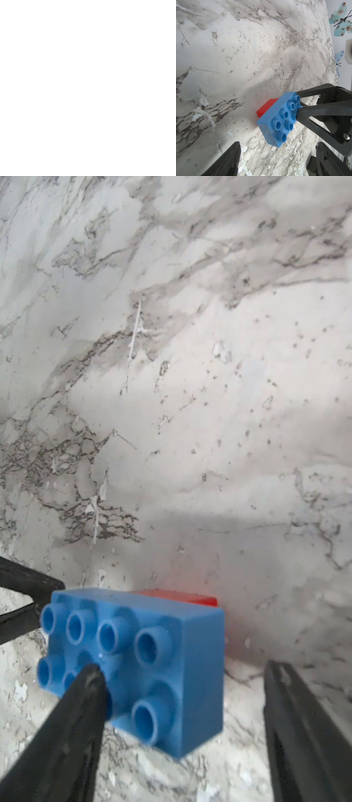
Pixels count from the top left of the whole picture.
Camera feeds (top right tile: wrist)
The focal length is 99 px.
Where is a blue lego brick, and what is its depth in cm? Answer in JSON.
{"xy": [279, 118], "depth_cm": 10.6}
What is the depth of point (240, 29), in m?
0.129
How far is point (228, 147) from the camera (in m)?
0.105
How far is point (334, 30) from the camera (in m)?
0.555
